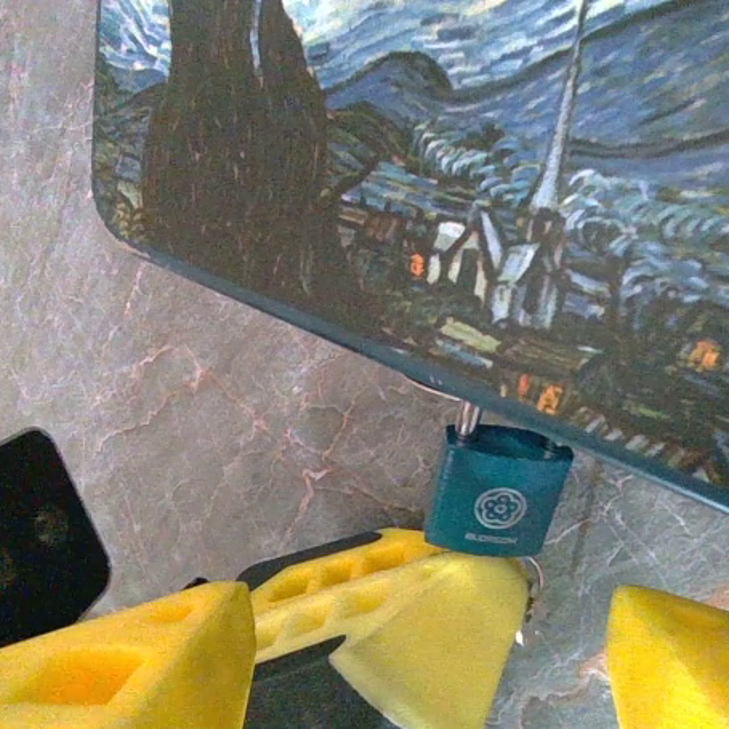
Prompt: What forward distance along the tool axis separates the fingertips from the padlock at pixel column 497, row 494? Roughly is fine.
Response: 3 cm

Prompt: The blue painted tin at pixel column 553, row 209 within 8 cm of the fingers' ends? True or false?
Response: true

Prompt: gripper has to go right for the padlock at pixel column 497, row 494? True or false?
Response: true

